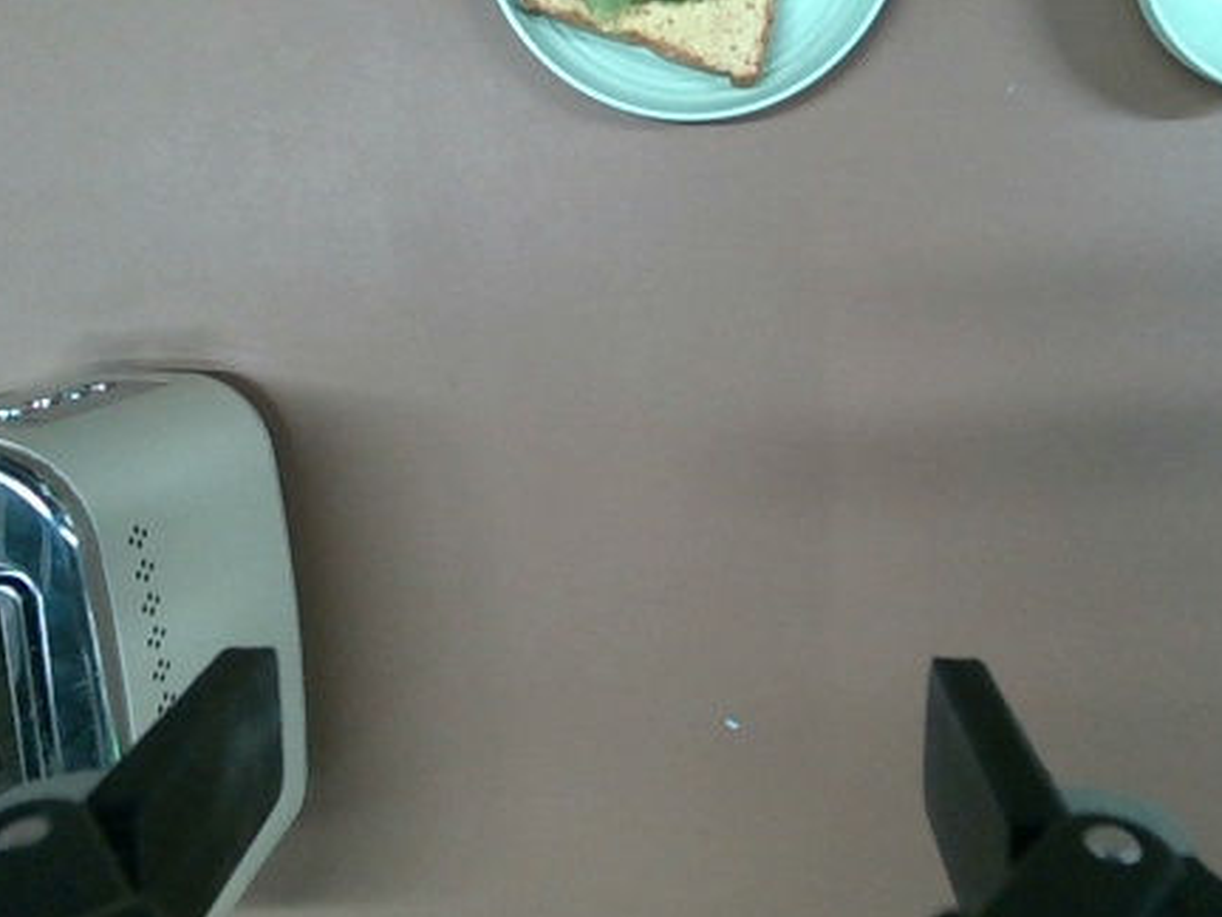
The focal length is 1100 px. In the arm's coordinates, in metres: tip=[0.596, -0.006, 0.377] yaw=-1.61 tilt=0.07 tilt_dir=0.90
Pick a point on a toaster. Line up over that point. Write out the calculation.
Toaster: pixel (38, 558)
Where the gripper would land: (696, 391)
Error right in the picture ~ -0.226 m
Error up in the picture ~ -0.033 m
Picture right, in the arm's axes = (cos(yaw), sin(yaw)) = (cos(-1.61), sin(-1.61)) = (-0.039, -0.999)
Picture up, in the arm's axes = (-sin(yaw), cos(yaw)) = (0.999, -0.039)
Move = error right * picture right + error up * picture up = -0.226 * (-0.039, -0.999) + (-0.033) * (0.999, -0.039) = (-0.024, 0.227) m
New position = tip + move = (0.596, -0.006) + (-0.024, 0.227) = (0.572, 0.221) m
Distance to move = sqrt((-0.024)**2 + 0.227**2) = 0.228 m
Lined up before the move (within 0.02 m)? 0.228 >= 0.02, so no
